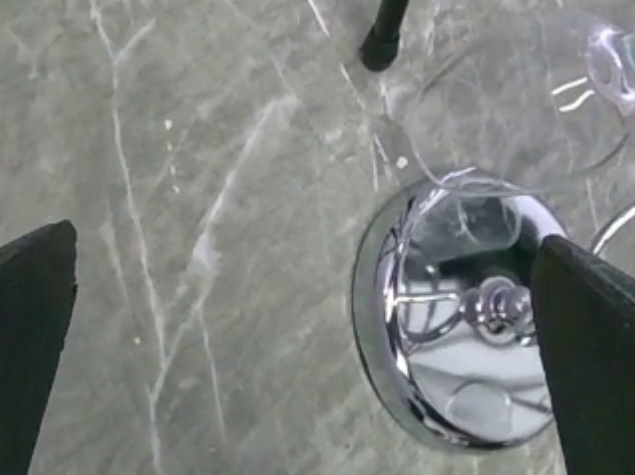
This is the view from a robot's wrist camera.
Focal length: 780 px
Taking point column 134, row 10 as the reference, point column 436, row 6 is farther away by 88 mm.
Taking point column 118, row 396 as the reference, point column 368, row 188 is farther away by 70 mm.
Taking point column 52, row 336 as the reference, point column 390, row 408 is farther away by 250 mm.
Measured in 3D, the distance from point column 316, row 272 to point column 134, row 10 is 149 mm.
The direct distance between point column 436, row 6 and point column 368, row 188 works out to 120 mm.
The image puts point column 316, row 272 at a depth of 381 mm.
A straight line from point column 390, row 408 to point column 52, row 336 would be 271 mm long.
